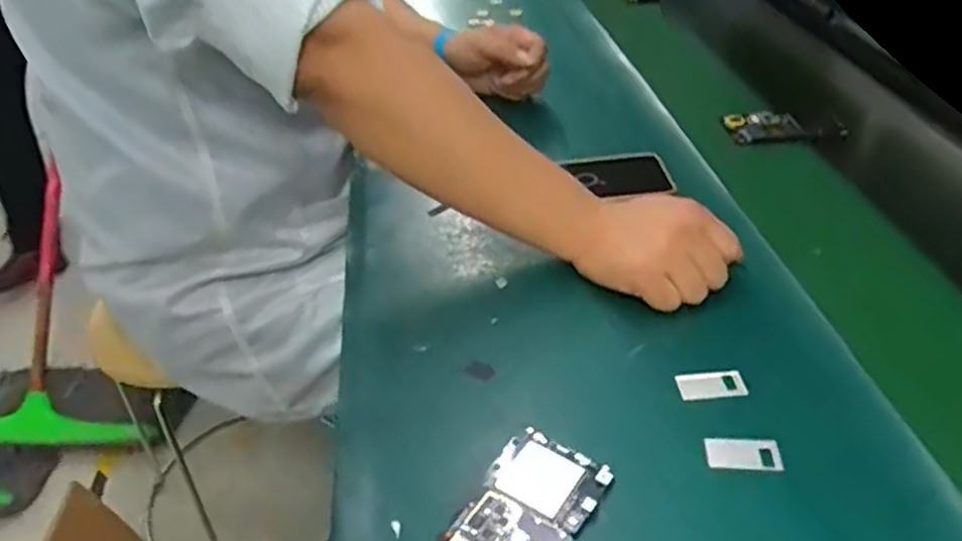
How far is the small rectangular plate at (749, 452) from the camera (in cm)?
43.8
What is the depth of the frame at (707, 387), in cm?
48.4
